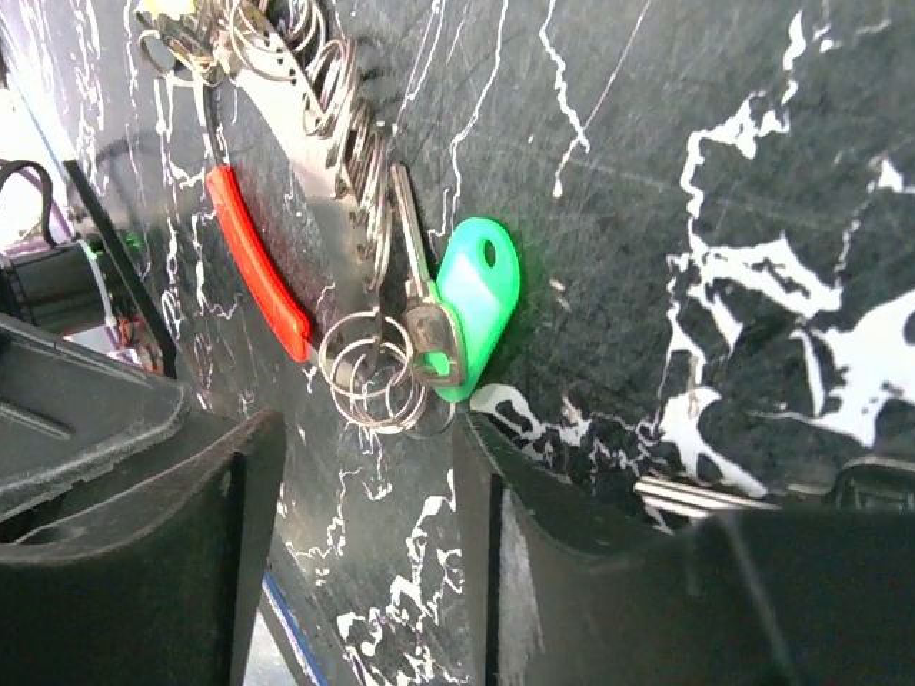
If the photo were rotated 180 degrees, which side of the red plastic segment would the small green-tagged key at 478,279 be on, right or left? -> Left
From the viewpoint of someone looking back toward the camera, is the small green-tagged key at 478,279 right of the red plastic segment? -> No
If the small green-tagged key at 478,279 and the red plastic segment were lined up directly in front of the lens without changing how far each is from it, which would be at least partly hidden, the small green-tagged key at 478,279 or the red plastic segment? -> The red plastic segment
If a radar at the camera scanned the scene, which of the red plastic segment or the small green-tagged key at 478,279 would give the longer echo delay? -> The red plastic segment
